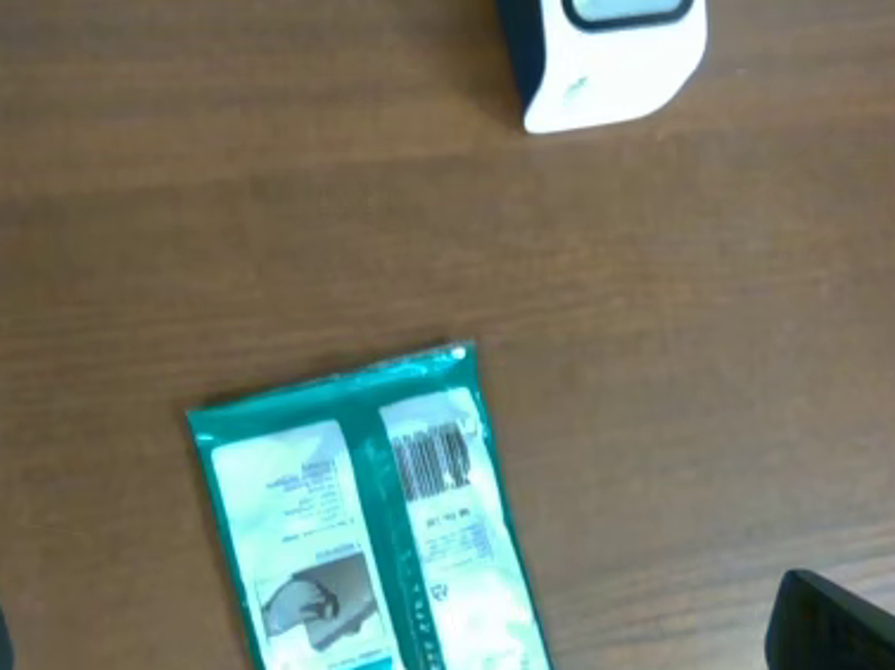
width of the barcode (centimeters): 3.4
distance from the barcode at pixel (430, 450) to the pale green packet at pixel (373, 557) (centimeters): 5.7
